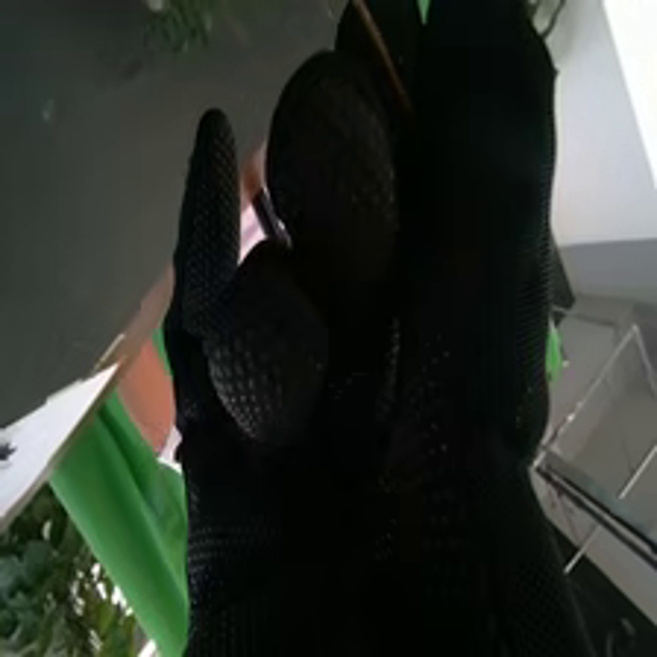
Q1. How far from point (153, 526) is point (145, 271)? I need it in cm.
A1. 120.5 cm

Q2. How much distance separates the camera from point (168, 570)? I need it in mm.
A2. 1284 mm

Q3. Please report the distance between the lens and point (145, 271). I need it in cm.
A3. 27.1 cm

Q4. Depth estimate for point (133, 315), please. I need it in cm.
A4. 30.9 cm

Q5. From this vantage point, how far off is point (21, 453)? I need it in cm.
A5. 28.0 cm

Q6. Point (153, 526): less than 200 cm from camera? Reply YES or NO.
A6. YES

